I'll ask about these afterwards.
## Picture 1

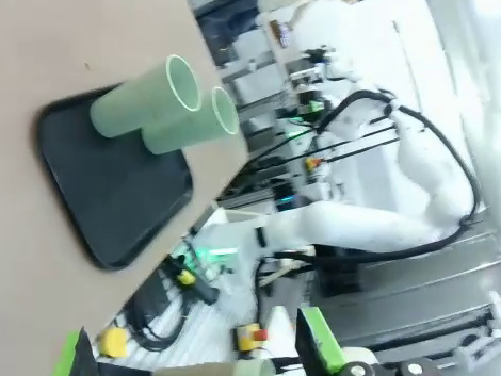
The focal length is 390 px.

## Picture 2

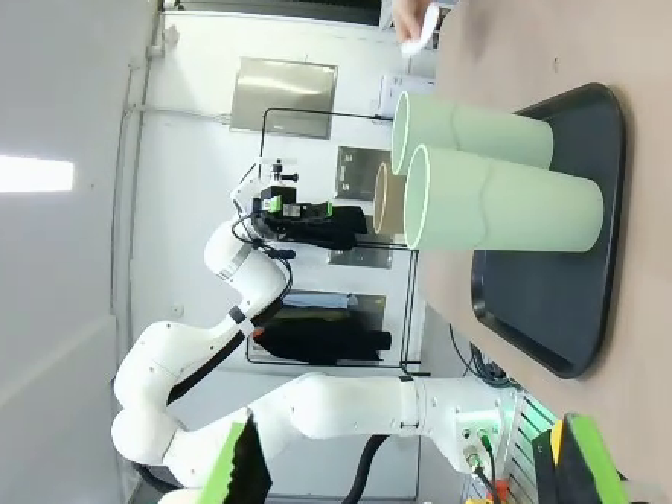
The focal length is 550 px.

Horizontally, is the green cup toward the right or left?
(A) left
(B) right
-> (B) right
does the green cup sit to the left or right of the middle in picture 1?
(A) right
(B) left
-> (B) left
